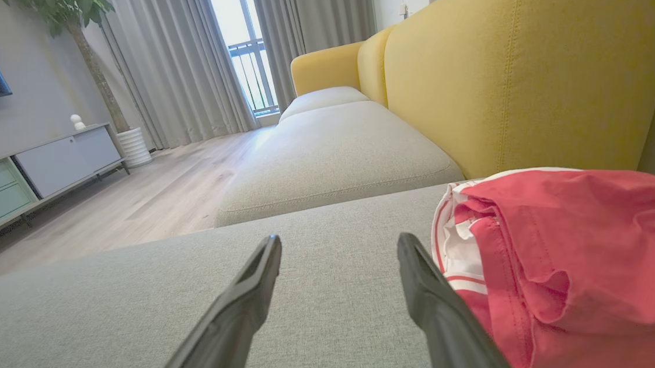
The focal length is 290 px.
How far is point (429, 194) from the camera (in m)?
0.41
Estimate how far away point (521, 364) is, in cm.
15.3
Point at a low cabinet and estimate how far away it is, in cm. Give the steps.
Position in the image: (31, 167)
Edges: (17, 153), (43, 203)
Size in the image = √((43 - 17)² + (203 - 153)²) = 56 px
True size ≈ 34.9 cm
Depth = focal length · true size / size in the image = 290 · 34.9 / 56 = 180.7 cm
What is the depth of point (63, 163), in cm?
205.1
